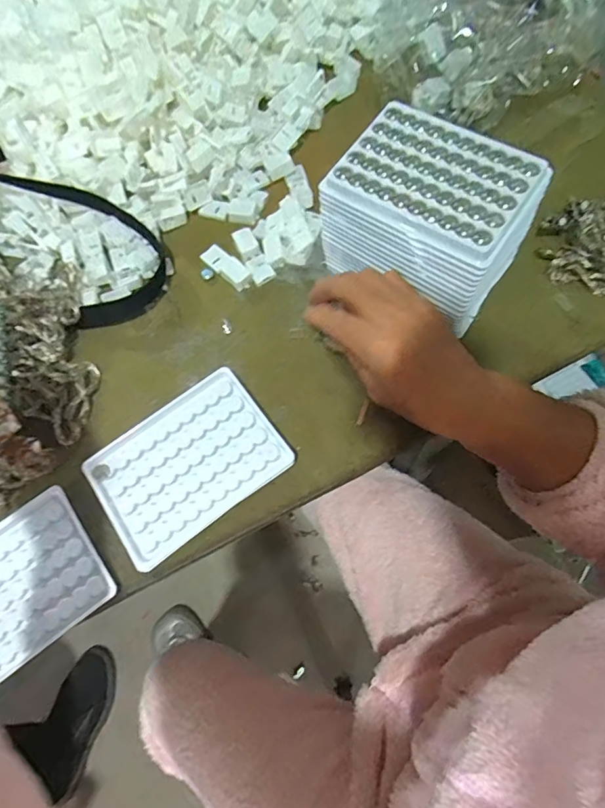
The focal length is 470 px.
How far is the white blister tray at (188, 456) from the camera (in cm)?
34.2
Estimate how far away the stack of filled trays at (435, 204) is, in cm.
35.0
